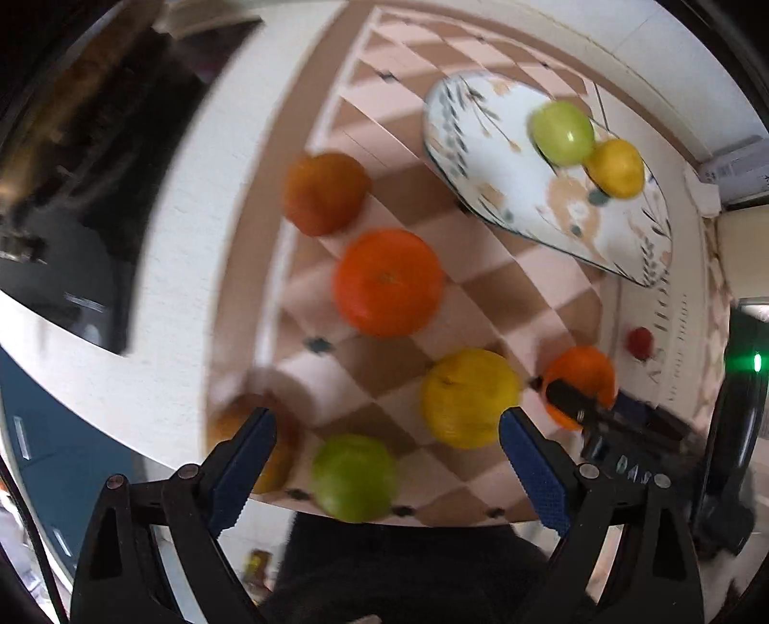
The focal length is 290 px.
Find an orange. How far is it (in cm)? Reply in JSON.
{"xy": [388, 280], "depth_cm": 14.9}
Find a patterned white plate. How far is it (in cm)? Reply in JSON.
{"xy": [479, 144], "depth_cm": 19.2}
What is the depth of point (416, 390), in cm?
20.1
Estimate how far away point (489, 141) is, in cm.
19.3
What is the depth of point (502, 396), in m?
0.15
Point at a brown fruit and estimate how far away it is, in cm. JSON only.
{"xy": [327, 187], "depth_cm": 14.5}
